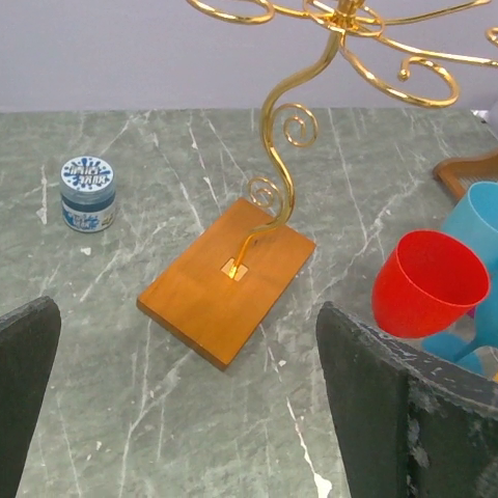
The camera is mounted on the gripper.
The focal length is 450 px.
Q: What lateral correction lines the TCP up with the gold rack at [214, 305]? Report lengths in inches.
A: Looks like 0.6 in right.
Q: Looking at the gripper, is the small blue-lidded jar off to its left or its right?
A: For the small blue-lidded jar, it's left.
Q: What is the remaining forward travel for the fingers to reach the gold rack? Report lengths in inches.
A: The gold rack: 7.2 in.
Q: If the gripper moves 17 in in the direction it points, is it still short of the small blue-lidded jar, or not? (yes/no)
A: no
